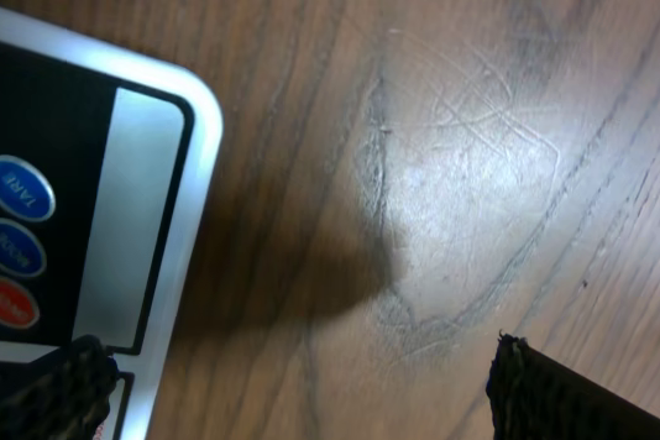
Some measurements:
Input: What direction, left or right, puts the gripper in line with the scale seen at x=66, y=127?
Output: Left
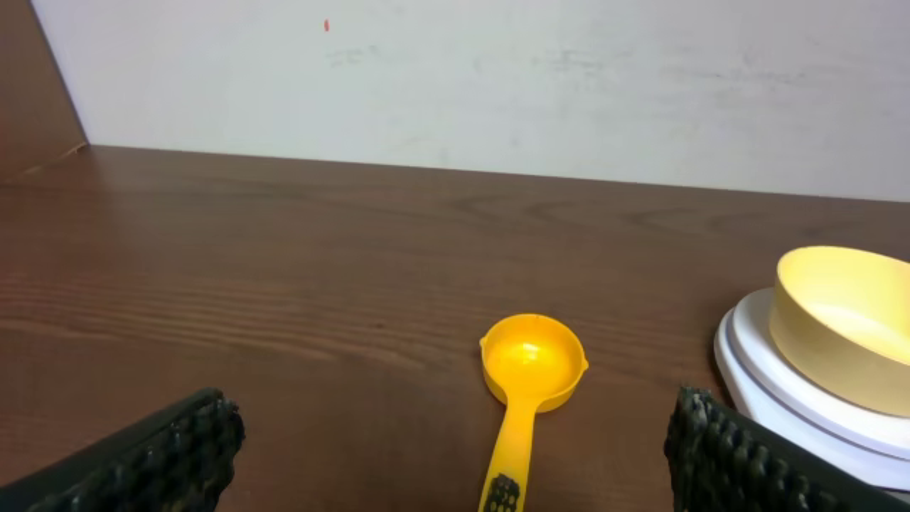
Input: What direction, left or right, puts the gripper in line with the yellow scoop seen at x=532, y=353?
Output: Right
